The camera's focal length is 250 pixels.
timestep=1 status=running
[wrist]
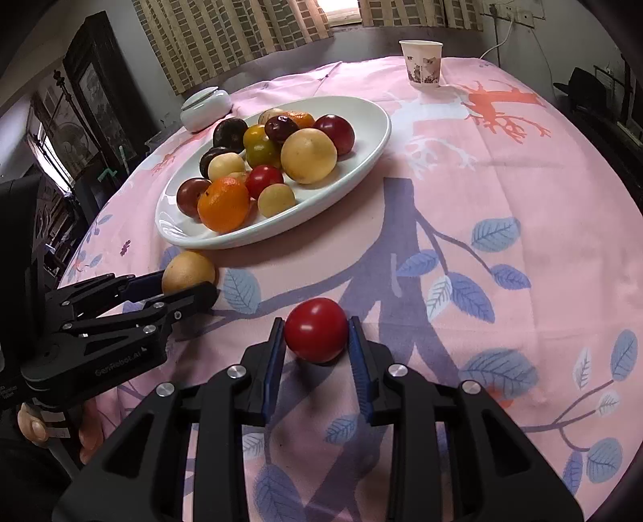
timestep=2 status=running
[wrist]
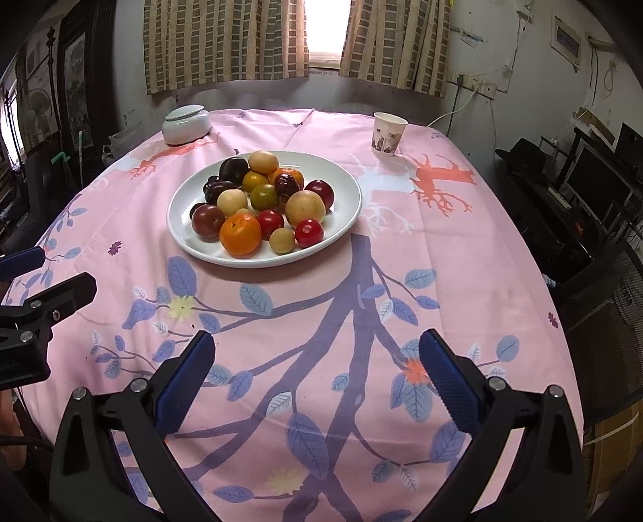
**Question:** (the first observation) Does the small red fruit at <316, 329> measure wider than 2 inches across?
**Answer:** no

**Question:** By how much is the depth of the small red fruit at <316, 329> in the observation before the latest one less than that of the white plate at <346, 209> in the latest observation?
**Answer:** 7.8 inches

